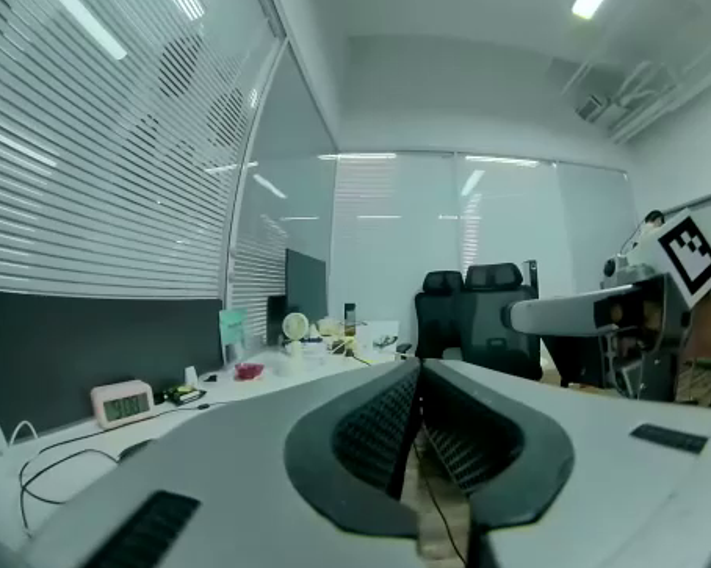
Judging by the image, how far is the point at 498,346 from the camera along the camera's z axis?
3.984ft

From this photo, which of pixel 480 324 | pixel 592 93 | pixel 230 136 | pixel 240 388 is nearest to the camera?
pixel 240 388

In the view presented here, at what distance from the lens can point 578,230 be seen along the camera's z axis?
1.76 metres

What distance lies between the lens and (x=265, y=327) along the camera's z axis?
1151mm

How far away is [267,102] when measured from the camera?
38.83 inches

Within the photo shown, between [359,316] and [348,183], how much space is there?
126.0cm

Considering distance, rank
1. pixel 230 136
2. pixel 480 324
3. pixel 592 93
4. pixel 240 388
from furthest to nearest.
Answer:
1. pixel 592 93
2. pixel 480 324
3. pixel 230 136
4. pixel 240 388

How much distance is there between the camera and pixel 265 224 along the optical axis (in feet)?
3.81

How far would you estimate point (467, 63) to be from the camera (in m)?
1.86

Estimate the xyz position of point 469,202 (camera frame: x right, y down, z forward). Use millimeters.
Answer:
(1066, -773, 1979)

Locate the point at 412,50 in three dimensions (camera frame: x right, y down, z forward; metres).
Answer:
(0.521, -2.779, 1.963)

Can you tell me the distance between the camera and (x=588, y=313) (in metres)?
0.11

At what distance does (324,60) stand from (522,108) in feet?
7.30

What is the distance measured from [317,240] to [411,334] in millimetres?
1130

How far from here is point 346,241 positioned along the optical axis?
2.17m

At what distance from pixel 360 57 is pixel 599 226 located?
137.15 inches

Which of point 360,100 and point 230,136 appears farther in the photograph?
point 360,100

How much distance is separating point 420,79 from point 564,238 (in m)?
2.41

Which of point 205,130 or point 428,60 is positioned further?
point 428,60

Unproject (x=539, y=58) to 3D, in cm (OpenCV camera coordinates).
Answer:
(218.9, -287.8, 156.6)

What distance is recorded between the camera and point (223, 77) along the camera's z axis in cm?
69.4

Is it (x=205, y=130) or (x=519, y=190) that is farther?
(x=519, y=190)

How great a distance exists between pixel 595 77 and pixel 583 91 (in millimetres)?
455
